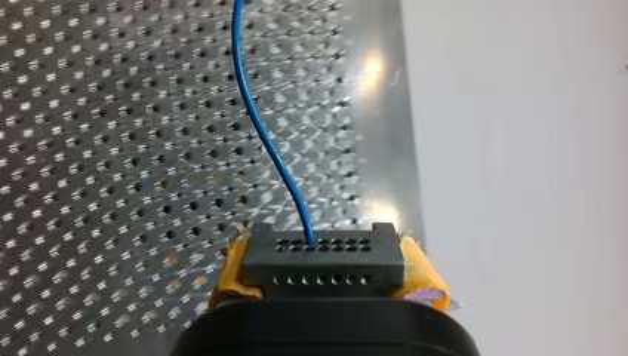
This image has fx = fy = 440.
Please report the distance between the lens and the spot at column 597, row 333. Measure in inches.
~17.3 in
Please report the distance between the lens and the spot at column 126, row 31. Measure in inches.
~13.7 in
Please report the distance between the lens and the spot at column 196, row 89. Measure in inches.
~14.1 in
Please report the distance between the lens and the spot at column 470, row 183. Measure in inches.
~15.9 in
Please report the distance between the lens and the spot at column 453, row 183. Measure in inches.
~15.8 in
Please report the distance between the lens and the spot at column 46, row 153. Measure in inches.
~13.3 in
